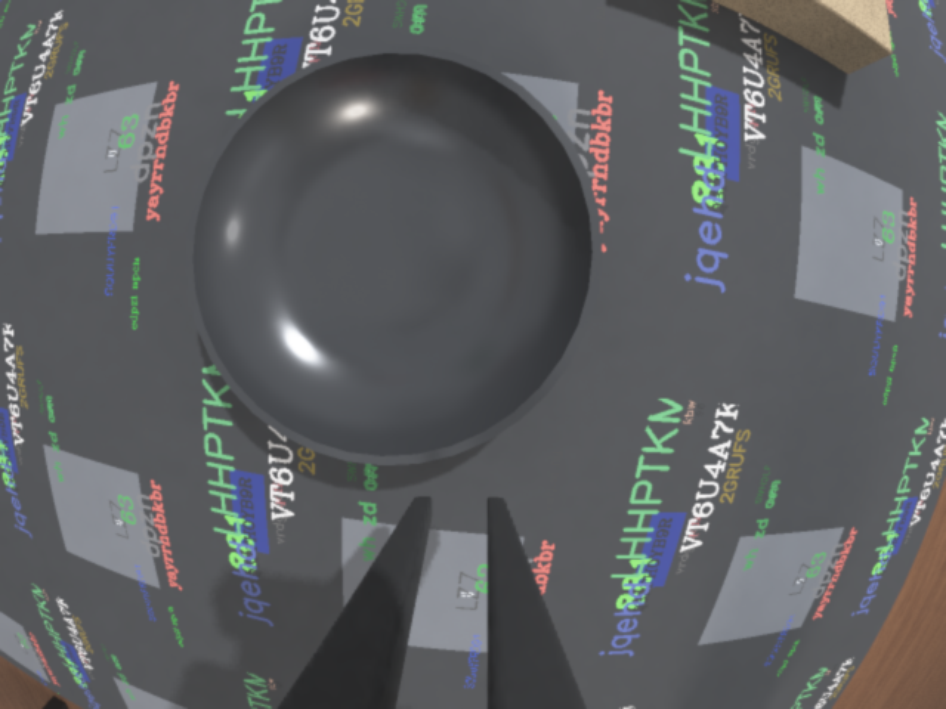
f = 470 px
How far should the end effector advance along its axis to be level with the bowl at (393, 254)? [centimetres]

4.0 centimetres more.

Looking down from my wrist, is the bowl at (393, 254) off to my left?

Yes

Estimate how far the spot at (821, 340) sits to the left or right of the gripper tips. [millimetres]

It comes to 146 millimetres right.

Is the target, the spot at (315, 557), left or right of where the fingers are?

From what I can see, left.

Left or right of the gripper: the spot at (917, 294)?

I'm going with right.

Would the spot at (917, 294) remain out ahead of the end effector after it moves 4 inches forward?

No

